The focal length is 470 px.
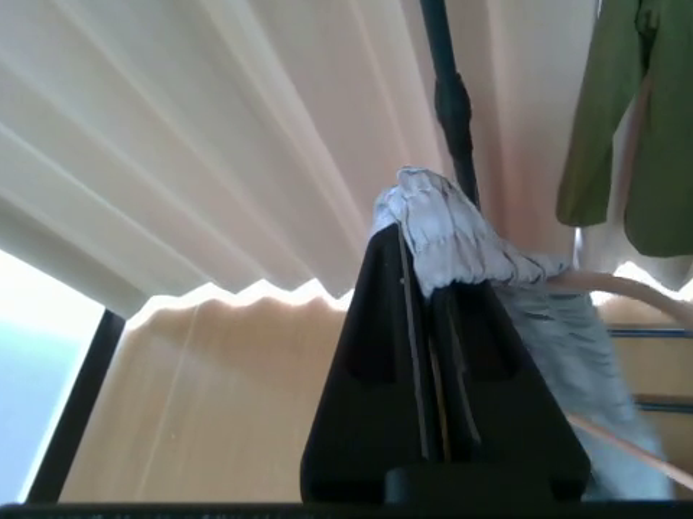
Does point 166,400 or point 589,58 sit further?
point 166,400

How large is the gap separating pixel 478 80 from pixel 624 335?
72.5 cm

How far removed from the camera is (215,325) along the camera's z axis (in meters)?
1.559

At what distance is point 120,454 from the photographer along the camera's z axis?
4.770ft

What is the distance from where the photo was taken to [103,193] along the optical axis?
1.030 meters

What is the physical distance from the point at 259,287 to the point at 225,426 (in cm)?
42.8

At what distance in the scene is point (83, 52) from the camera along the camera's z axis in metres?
0.697

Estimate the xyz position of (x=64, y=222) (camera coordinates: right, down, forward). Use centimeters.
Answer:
(-66.5, -8.7, 114.2)

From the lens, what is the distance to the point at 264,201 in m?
1.001

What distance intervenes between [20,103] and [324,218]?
572 mm

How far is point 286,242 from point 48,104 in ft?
1.773

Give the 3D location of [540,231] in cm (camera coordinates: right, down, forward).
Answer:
(40.8, -5.9, 96.3)

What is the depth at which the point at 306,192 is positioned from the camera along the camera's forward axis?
0.965m

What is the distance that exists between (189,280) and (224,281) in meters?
0.099

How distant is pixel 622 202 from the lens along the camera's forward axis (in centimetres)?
74.3

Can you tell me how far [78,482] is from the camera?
144.7cm

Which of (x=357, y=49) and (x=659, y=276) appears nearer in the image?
(x=357, y=49)

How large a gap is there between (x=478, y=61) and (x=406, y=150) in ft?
0.707

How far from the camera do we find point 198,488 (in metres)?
1.304

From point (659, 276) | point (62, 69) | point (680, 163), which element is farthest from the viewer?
point (659, 276)

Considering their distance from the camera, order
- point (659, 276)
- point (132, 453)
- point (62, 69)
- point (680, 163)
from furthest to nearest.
1. point (132, 453)
2. point (659, 276)
3. point (62, 69)
4. point (680, 163)

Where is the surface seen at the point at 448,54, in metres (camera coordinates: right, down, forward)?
(0.086, -0.174, 0.391)

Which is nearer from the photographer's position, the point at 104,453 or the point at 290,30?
the point at 290,30
